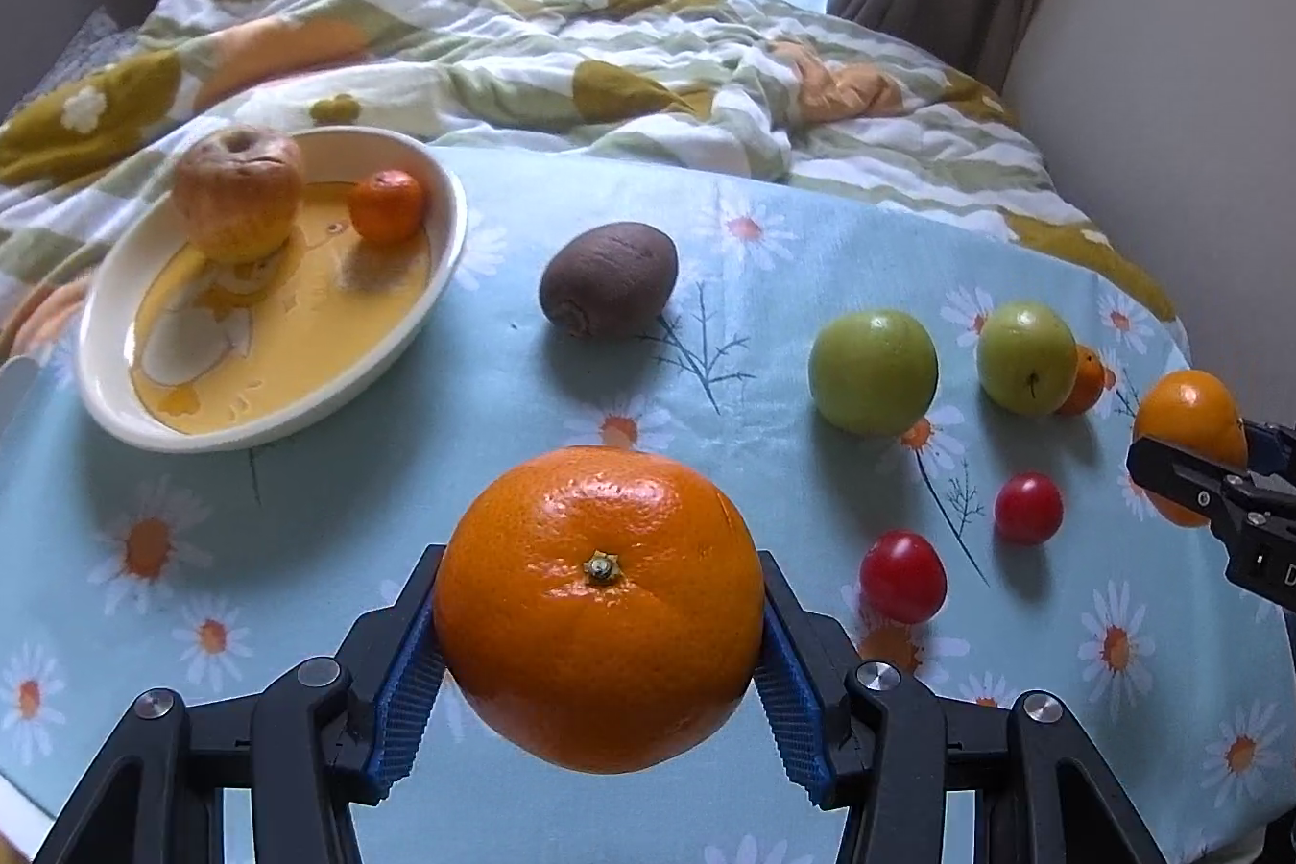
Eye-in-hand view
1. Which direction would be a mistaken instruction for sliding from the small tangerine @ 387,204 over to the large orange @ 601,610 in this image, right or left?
Left.
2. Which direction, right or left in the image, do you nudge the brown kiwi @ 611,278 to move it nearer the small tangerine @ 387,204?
Left.
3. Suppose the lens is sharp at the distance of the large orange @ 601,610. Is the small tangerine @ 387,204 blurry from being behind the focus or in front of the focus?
Behind the focus.
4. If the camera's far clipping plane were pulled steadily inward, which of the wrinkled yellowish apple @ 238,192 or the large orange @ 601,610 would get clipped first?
The wrinkled yellowish apple.
